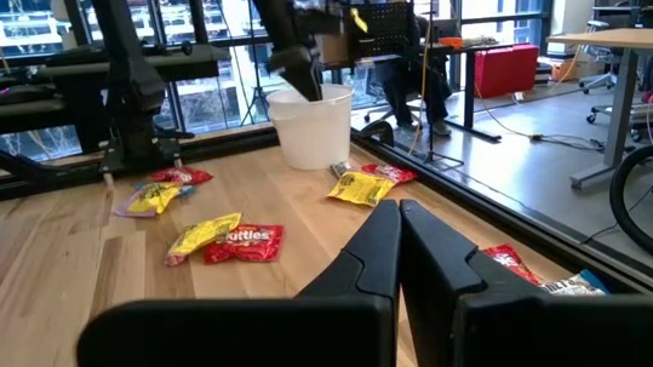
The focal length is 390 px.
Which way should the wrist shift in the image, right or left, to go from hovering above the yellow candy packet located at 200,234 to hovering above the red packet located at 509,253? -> right
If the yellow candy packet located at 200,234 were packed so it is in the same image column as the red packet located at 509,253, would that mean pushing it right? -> yes
